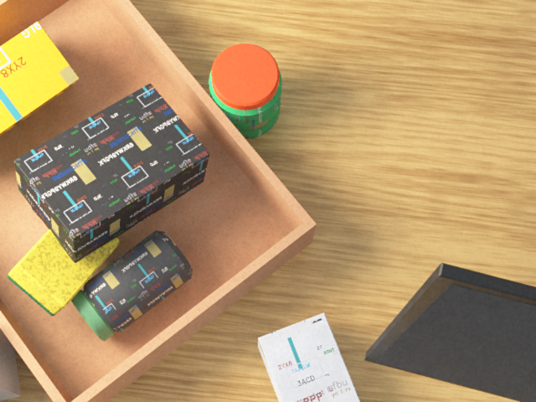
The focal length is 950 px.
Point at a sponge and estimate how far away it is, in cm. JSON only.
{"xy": [55, 272], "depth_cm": 90.4}
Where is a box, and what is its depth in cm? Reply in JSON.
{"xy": [111, 172], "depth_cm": 89.5}
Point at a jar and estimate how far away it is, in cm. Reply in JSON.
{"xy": [132, 285], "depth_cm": 92.2}
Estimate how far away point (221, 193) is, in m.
1.013
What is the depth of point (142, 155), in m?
0.909
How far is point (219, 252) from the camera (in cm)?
99.4
